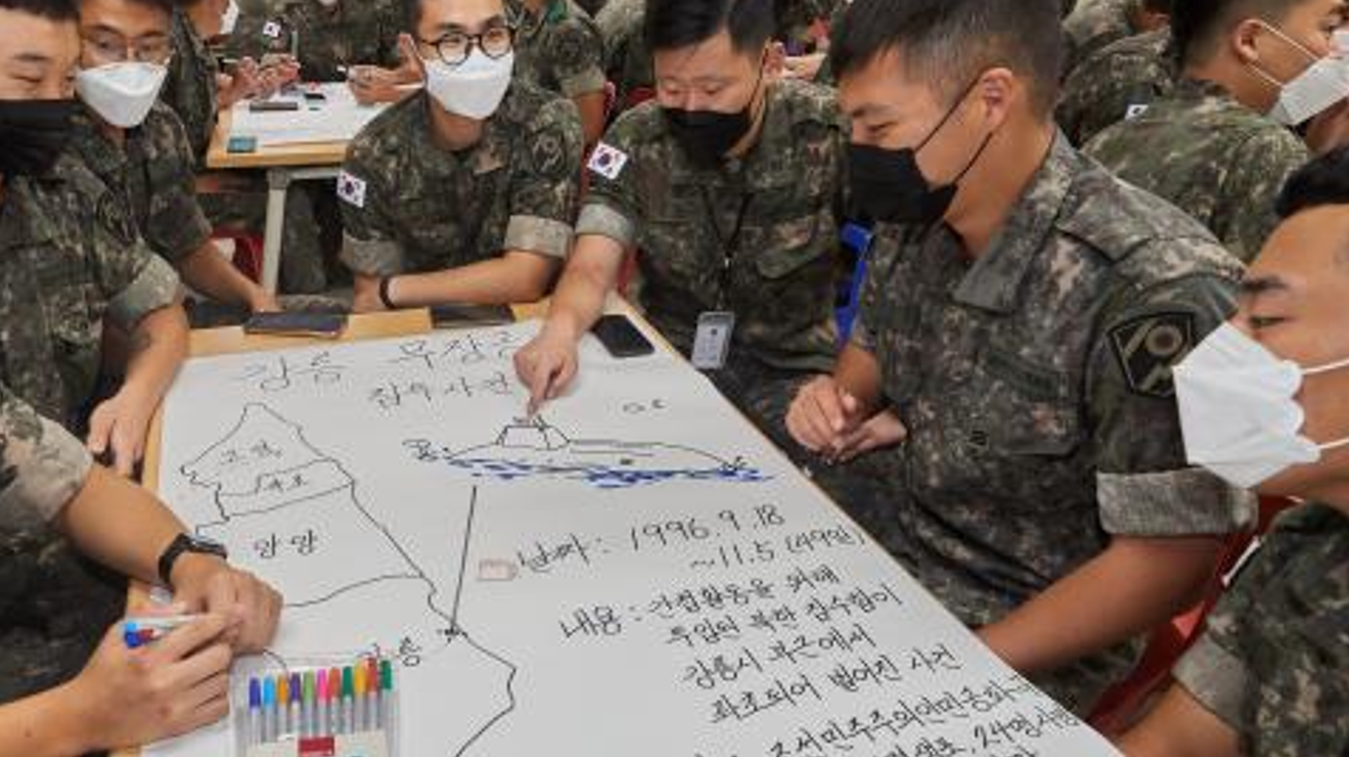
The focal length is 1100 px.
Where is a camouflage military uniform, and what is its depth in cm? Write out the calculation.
Location: (1041, 389)
Edge pixels: (1041, 684), (1081, 157)
Apparent size = sqrt((1081 - 1041)^2 + (684 - 157)^2) = 529 px
Physical size: about 46.8 cm
Distance from the camera = focal length * physical size / apparent size = 1100 * 46.8 / 529 = 97.3 cm
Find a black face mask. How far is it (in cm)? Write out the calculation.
Location: (902, 180)
Edge pixels: (848, 199), (993, 137)
Apparent size = sqrt((993 - 848)^2 + (199 - 137)^2) = 158 px
Physical size: about 14.4 cm
Distance from the camera = focal length * physical size / apparent size = 1100 * 14.4 / 158 = 100.3 cm
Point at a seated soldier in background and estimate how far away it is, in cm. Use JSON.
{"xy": [1013, 335], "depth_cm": 97.8}
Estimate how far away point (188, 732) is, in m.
0.72
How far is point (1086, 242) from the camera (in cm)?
93.4
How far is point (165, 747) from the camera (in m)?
0.71
